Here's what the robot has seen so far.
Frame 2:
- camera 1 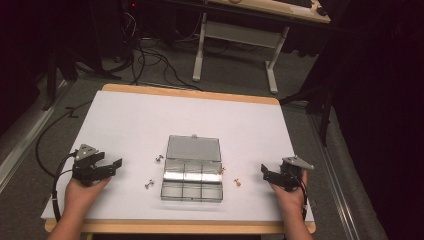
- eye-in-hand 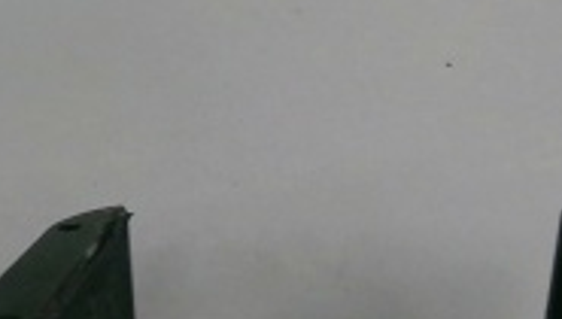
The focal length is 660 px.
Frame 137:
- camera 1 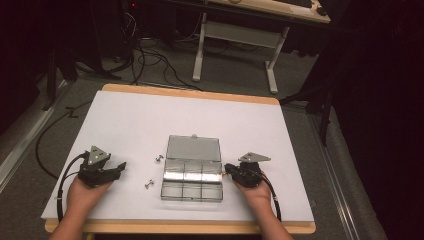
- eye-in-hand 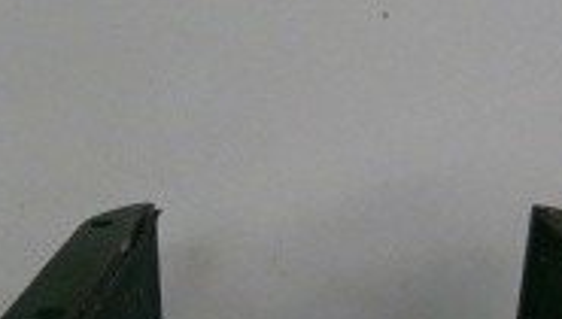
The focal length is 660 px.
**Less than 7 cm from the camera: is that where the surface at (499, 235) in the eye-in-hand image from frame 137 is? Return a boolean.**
False

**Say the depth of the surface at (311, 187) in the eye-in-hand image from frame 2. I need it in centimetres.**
14.2 cm or so.

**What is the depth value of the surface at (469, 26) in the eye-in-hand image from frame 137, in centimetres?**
16.4 cm, roughly.

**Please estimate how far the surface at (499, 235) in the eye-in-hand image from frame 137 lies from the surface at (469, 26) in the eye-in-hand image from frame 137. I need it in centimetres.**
6.1 cm

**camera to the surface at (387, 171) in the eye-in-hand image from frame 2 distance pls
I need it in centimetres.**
Maybe 14.8 cm.

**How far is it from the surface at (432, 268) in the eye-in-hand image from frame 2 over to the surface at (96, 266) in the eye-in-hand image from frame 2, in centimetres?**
Straight line: 7.6 cm.

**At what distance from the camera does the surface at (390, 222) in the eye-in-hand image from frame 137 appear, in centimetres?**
The depth is 12.9 cm.

